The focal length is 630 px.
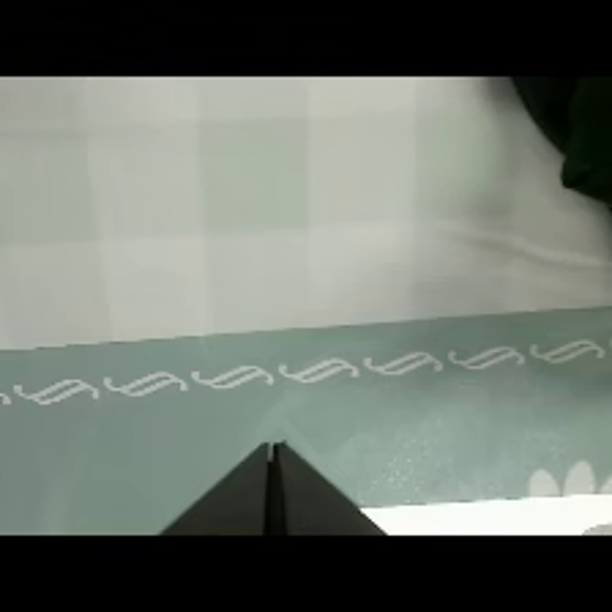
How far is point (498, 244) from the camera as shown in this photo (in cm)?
28.3

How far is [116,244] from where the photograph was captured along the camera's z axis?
0.868 feet

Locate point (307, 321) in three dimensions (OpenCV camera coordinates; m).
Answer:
(0.019, -0.009, 0.285)

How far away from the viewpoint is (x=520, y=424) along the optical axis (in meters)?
0.307

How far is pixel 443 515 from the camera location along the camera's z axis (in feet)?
1.032

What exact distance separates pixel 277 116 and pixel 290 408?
0.432 feet

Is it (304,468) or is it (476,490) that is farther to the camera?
(476,490)

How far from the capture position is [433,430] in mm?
306

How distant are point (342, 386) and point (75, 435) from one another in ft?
0.421

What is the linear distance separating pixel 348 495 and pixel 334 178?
0.503 feet

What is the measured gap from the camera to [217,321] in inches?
11.06

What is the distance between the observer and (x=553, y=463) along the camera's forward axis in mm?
311

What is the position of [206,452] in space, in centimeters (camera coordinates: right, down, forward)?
(-2.9, 5.4, 30.1)

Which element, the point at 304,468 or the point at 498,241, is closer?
the point at 304,468

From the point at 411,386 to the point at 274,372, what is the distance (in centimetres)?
6.6

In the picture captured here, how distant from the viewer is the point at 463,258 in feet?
0.930

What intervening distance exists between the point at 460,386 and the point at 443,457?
37 mm

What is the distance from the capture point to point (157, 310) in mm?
276

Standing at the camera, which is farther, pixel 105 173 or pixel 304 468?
pixel 105 173

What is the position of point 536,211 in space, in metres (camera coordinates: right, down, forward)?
(0.121, -0.057, 0.280)

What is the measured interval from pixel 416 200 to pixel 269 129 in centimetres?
7.1
